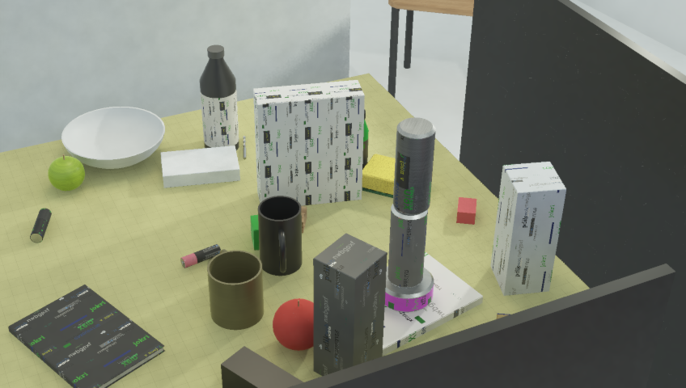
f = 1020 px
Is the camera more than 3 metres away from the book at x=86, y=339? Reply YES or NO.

NO.

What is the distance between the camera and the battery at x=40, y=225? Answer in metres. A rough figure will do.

About 1.7 metres from the camera.

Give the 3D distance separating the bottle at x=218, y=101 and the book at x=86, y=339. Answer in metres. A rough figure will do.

Best guess: 0.5 metres.

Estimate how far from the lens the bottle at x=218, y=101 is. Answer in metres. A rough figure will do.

The depth is 1.8 metres.

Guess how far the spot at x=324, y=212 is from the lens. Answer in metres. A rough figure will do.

It's about 1.8 metres away.

